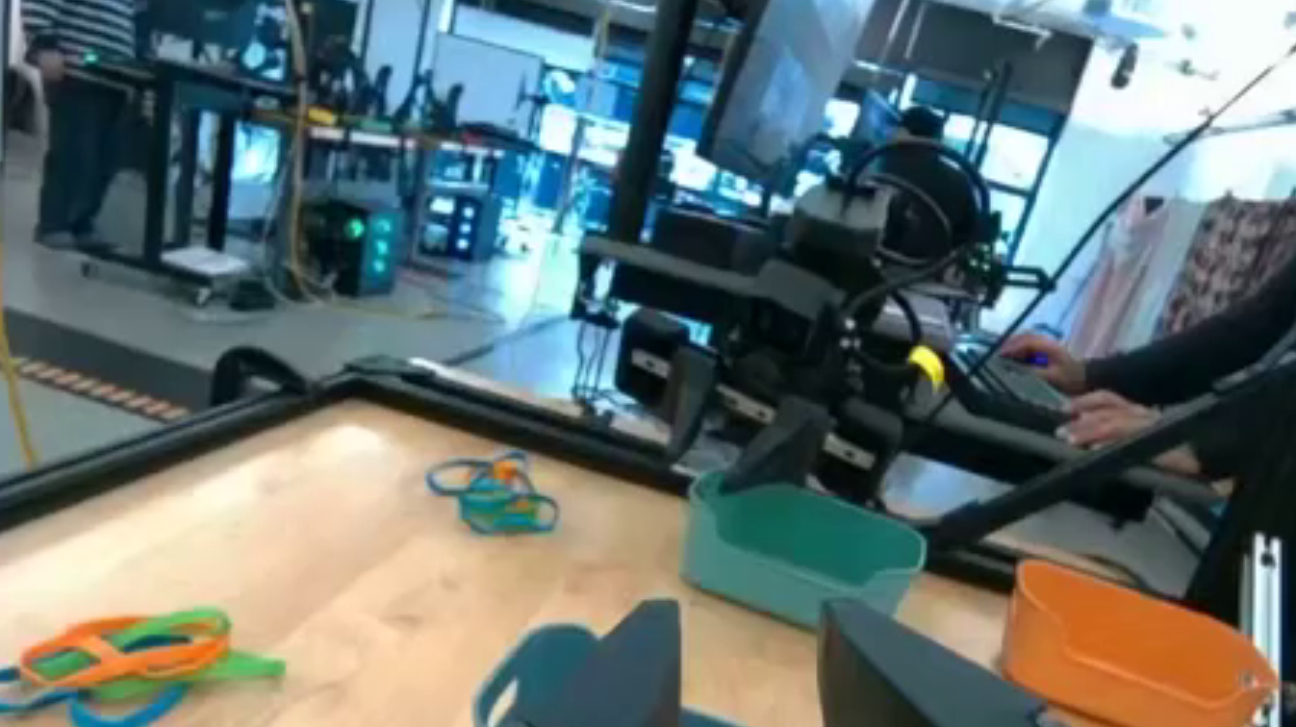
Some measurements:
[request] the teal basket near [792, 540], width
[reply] roughly 14.1 centimetres
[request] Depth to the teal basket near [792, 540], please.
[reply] roughly 67.7 centimetres
